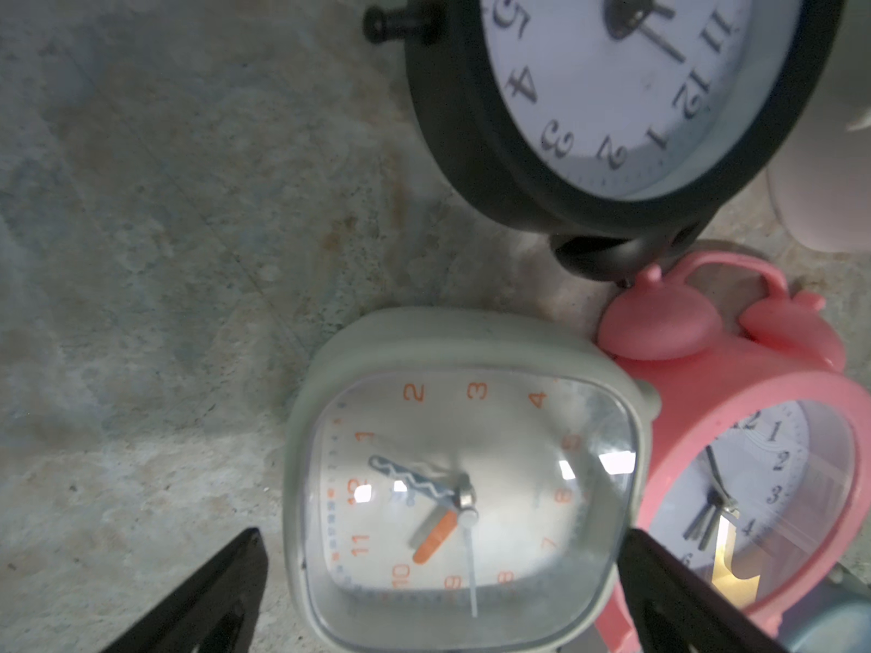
the pink round alarm clock depth along approach from the gripper tips	40 mm
fingertip-to-pink round alarm clock lateral offset	right by 117 mm
